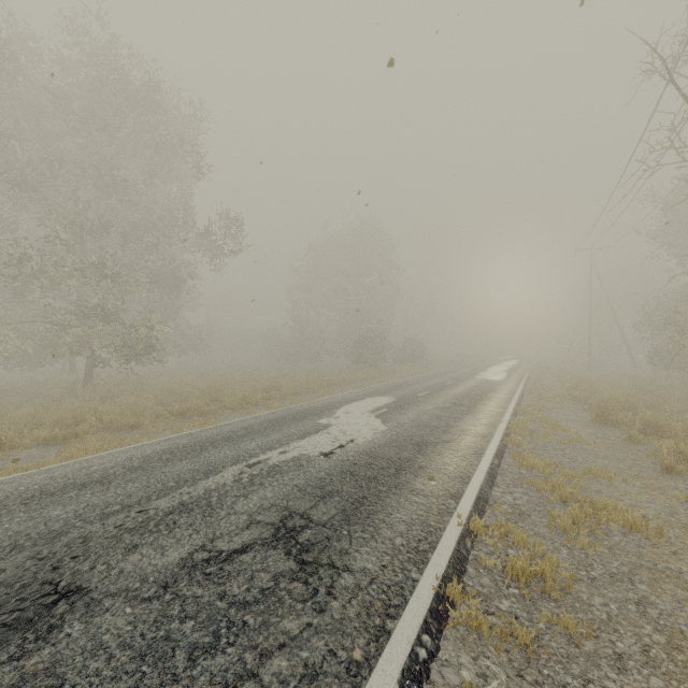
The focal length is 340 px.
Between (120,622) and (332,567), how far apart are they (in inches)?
73.2

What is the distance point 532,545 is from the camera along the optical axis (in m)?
4.31

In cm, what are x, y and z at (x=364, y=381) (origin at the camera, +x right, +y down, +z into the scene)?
(135, 240, 2222)

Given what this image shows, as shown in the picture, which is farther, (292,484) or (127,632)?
(292,484)

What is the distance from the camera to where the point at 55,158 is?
49.9 ft

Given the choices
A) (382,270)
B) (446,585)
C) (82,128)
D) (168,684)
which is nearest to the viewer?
(168,684)

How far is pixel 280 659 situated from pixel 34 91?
73.8 ft

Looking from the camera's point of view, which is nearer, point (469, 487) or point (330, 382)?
point (469, 487)

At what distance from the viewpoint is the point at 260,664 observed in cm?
248

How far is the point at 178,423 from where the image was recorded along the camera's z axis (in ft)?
36.1

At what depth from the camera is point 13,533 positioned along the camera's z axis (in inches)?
160

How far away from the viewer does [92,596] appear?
3.06 meters

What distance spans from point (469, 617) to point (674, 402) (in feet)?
49.8

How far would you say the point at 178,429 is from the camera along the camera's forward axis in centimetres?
1003

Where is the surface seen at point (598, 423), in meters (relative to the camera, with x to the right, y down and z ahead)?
(8.14, 2.53, 11.02)

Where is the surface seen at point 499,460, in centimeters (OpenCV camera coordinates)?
(326, 244, 721)

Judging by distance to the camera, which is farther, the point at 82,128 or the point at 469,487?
the point at 82,128

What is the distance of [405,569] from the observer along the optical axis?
3588 millimetres

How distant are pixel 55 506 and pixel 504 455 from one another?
811 cm

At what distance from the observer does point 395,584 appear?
11.0 feet

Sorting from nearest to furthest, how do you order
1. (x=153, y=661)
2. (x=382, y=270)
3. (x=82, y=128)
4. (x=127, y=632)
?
(x=153, y=661), (x=127, y=632), (x=82, y=128), (x=382, y=270)

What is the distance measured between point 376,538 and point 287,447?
3.67m
